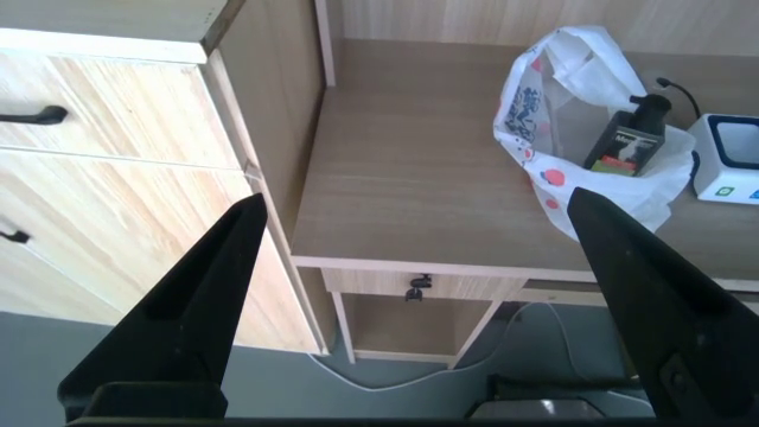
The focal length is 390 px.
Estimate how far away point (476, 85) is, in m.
0.68
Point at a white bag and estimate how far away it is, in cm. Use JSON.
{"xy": [573, 82], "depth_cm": 60.0}
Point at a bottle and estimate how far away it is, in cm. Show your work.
Pixel: (631, 141)
Endpoints: (610, 123), (655, 152)
Size in the image = √((655 − 610)² + (152 − 123)²) = 54 px
Actual size ≈ 6.7 cm
Distance from the camera = focal length × actual size ÷ size in the image = 390 × 6.7 ÷ 54 = 48.4 cm
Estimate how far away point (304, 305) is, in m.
0.76
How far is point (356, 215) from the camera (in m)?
0.53
